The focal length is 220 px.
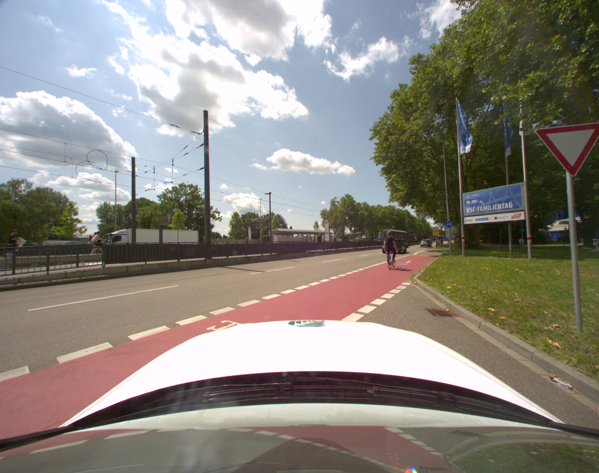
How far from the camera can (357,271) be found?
1021cm

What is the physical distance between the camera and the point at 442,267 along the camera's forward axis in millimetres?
10043

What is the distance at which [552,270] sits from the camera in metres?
7.62

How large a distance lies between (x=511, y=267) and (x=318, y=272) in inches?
286

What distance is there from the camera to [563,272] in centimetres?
727

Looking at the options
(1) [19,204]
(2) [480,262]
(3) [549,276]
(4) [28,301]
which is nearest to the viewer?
(4) [28,301]

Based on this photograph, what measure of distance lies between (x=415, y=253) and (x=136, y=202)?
26490mm

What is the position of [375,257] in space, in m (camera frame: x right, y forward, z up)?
(5.83, 18.17, -1.77)

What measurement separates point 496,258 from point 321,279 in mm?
11157

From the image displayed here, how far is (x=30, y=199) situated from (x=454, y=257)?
7011 centimetres

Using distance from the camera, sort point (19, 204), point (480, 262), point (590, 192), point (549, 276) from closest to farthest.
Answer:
point (549, 276) → point (480, 262) → point (590, 192) → point (19, 204)

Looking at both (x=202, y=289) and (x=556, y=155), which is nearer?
(x=556, y=155)

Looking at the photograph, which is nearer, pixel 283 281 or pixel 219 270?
pixel 283 281

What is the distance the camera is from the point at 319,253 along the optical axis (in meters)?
20.9

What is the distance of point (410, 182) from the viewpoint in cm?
2707

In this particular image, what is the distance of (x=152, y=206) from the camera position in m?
53.4

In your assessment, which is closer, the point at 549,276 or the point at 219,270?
the point at 549,276

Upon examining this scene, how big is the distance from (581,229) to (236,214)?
59.0 m

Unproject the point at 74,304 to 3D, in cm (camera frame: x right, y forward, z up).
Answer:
(-532, 522, -159)

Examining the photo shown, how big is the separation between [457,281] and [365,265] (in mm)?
5704

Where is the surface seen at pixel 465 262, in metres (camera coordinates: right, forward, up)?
(8.36, 11.59, -1.38)

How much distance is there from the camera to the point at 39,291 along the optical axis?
6645 mm

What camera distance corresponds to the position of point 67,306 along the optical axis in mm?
5041
